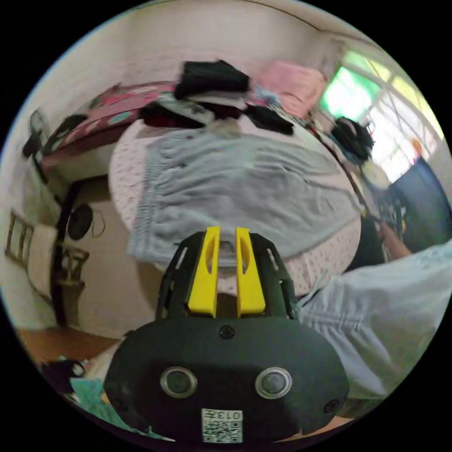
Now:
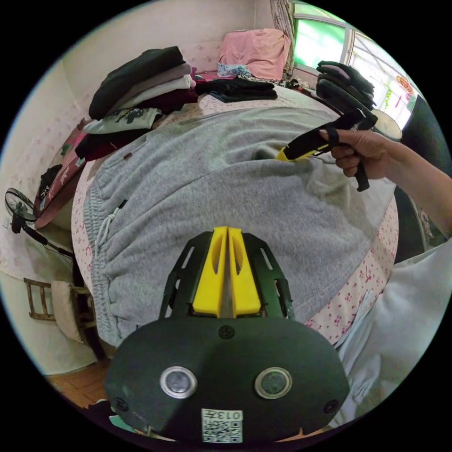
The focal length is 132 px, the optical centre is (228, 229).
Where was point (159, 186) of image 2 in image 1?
[214, 166]
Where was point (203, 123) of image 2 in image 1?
[242, 138]
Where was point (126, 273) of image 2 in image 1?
[181, 207]
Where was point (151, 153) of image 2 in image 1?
[207, 143]
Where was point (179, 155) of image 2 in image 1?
[226, 153]
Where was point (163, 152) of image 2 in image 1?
[216, 147]
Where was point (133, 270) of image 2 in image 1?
[187, 206]
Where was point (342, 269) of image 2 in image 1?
[310, 246]
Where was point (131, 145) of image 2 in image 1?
[192, 130]
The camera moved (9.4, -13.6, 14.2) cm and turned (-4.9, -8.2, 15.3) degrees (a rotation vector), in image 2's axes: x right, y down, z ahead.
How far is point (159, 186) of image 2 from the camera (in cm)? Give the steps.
In image 1: (214, 166)
Lens distortion: too large to triangulate
Estimated depth ≈ 24.2 cm
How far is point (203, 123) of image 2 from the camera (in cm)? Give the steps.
In image 1: (242, 138)
Lens distortion: too large to triangulate
Estimated depth ≈ 34.1 cm
